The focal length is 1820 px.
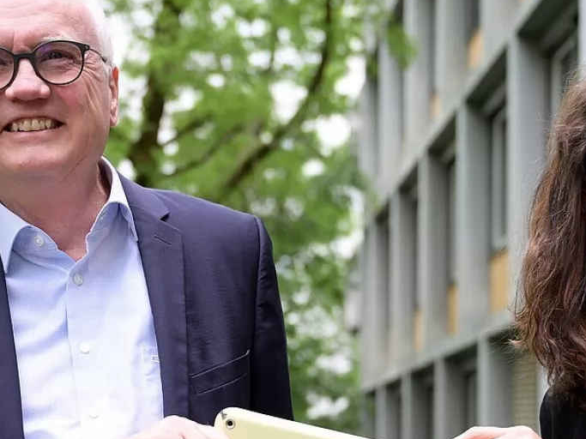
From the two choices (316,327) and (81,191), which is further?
(316,327)

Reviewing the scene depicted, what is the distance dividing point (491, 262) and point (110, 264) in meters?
13.9

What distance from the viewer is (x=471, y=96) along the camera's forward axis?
17.2 m

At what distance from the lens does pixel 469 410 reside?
62.7ft

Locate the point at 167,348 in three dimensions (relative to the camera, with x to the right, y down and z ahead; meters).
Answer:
(-0.21, 0.21, 3.01)

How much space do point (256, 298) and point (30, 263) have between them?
397mm

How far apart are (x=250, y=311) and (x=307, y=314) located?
465 inches

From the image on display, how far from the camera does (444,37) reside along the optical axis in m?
19.0

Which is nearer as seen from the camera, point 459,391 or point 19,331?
point 19,331

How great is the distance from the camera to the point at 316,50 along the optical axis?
39.0 ft

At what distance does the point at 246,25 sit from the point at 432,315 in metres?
8.27

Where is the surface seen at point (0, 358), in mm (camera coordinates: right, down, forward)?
(-471, 224, 2938)

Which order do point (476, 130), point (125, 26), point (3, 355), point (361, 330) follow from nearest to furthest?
point (3, 355)
point (125, 26)
point (476, 130)
point (361, 330)

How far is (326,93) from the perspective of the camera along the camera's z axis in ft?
39.4

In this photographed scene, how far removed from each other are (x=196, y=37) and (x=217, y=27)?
0.41 meters

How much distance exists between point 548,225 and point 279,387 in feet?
1.82

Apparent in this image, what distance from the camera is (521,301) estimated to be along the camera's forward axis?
11.1 ft

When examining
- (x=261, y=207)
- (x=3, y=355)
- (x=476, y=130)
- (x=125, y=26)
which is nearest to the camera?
(x=3, y=355)

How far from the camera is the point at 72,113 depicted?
9.64ft

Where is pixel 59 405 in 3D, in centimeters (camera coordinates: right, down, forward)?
(-38, 30, 295)

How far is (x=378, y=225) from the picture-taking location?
27444 millimetres

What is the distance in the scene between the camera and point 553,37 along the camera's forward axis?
14.1 m
